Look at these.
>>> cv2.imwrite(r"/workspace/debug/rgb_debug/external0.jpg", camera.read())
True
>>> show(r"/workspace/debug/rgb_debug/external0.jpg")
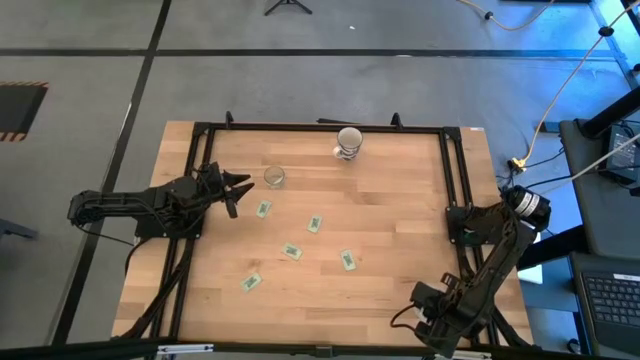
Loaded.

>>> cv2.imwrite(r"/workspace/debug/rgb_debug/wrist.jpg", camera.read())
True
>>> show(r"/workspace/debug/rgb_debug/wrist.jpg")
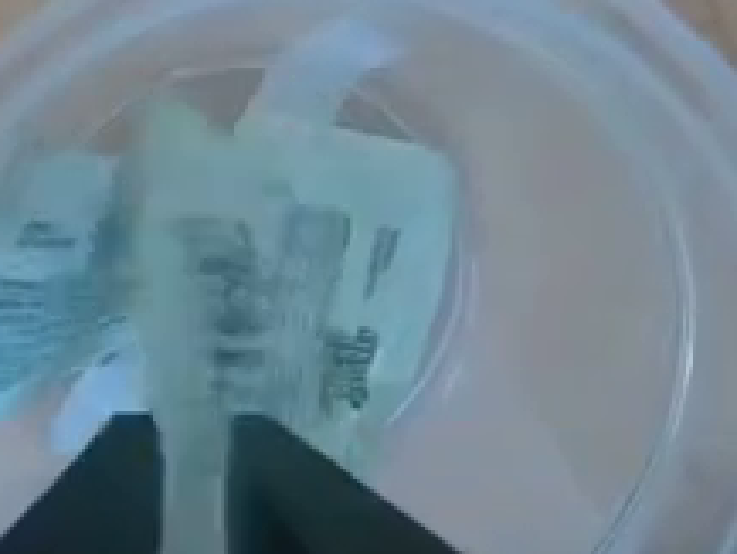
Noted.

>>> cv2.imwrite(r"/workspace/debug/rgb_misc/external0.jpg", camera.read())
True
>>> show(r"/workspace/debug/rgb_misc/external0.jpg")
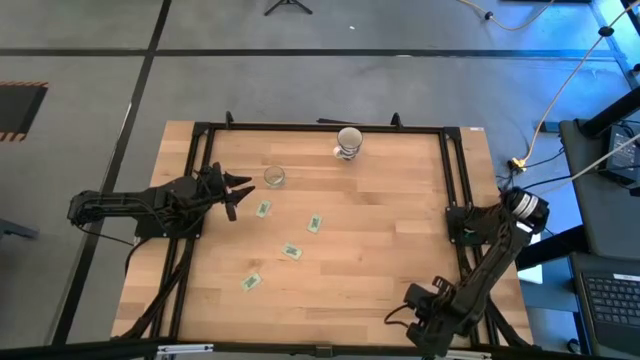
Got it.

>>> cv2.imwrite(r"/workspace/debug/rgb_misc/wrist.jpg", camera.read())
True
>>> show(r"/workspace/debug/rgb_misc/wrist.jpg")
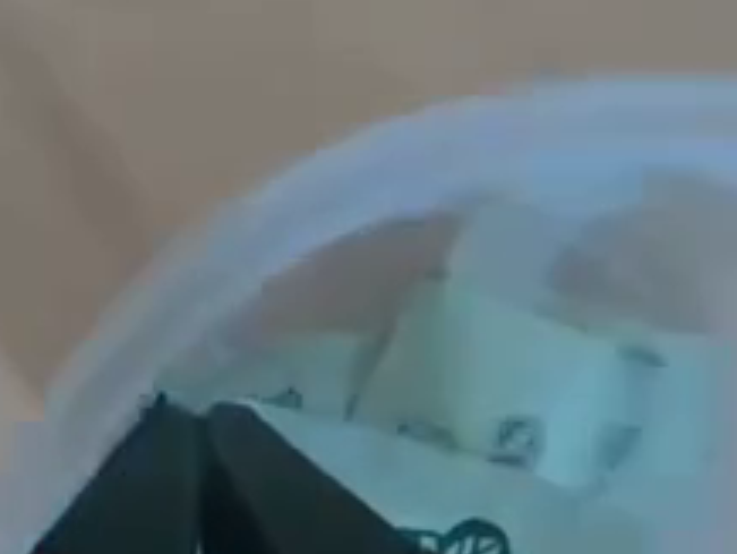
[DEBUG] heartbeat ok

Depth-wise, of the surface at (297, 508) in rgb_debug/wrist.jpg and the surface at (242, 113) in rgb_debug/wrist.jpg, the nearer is the surface at (297, 508) in rgb_debug/wrist.jpg.
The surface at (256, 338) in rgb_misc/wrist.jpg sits 14 centimetres from the camera.
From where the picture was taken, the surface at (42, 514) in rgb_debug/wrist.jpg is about 8 centimetres away.
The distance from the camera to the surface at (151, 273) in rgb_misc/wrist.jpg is 13 centimetres.
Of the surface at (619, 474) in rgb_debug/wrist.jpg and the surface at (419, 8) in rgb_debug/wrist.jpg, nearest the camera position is the surface at (419, 8) in rgb_debug/wrist.jpg.
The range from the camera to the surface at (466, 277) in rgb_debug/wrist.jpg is 17 centimetres.
